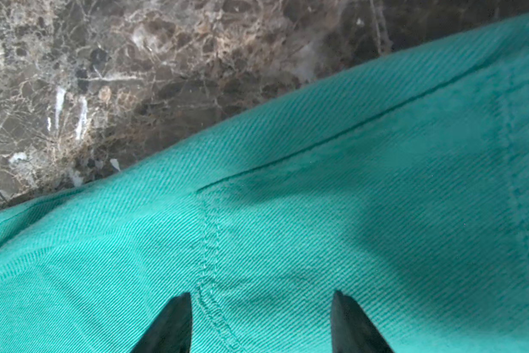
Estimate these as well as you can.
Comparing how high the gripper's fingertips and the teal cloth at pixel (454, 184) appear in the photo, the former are lower.
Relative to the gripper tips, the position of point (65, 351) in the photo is lower.
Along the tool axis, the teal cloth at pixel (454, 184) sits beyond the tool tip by 2.8 centimetres.
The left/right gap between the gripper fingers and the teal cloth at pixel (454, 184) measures 7.3 centimetres right.
